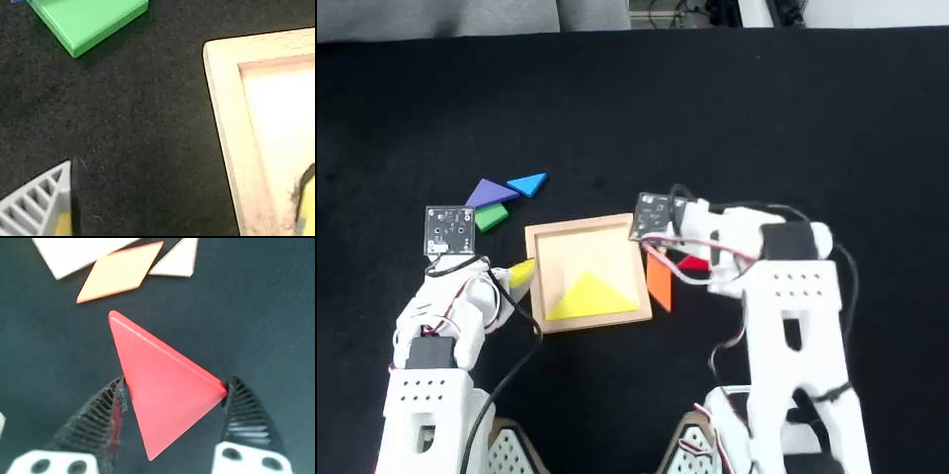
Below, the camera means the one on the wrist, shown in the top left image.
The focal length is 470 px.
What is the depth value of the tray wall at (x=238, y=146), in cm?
It's roughly 16 centimeters from the lens.
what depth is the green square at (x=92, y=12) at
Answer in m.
Somewhere near 0.17 meters.
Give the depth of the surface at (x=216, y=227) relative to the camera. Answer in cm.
16 centimeters.
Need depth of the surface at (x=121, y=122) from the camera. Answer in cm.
Its depth is about 17 centimeters.
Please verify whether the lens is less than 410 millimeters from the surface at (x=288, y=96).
Yes
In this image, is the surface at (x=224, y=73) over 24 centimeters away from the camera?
No
